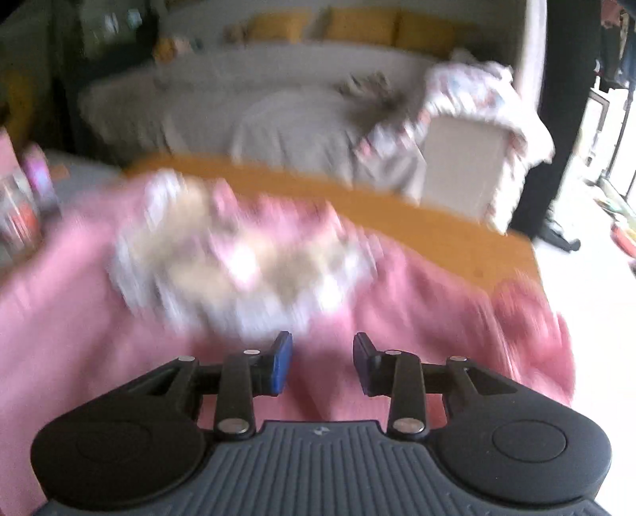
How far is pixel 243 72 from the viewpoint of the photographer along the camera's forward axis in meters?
1.45

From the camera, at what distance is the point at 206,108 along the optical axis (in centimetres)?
108.1

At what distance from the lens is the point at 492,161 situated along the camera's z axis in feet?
2.10

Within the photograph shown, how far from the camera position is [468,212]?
2.486 feet

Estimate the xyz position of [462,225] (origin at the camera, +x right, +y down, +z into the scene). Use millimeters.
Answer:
(162, -51, 312)

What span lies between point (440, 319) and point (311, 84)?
1.52 meters

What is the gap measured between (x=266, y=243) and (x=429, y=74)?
712mm

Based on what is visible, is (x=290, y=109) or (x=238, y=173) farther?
(x=290, y=109)

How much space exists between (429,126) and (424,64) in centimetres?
70.7

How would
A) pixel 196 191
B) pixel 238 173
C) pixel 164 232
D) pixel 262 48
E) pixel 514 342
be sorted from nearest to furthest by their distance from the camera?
pixel 514 342 → pixel 164 232 → pixel 196 191 → pixel 238 173 → pixel 262 48

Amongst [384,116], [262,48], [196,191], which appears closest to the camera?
[196,191]

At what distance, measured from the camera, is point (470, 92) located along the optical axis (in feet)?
1.80

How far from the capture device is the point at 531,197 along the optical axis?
1013 millimetres

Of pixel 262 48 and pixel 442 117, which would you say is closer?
pixel 442 117

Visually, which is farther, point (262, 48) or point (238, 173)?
point (262, 48)

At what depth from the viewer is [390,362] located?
0.10 m

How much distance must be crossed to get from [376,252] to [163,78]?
7.968 feet

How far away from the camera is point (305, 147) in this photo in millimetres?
868

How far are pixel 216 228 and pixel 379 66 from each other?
134.3 centimetres

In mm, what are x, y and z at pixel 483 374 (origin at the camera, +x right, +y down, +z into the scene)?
(50, 32, 77)

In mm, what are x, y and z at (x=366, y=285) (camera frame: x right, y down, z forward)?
(28, 10, 184)

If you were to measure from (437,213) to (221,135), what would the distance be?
964 mm

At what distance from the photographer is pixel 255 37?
1.40 metres
